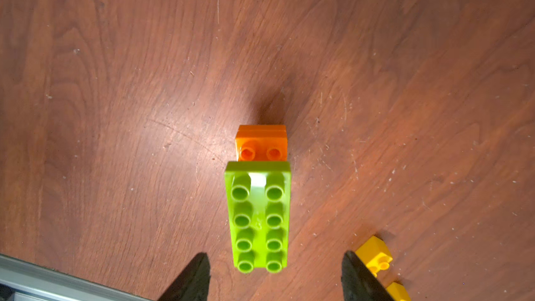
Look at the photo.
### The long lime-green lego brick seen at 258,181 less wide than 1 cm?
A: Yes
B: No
B

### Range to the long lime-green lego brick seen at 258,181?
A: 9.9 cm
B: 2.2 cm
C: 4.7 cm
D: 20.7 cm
A

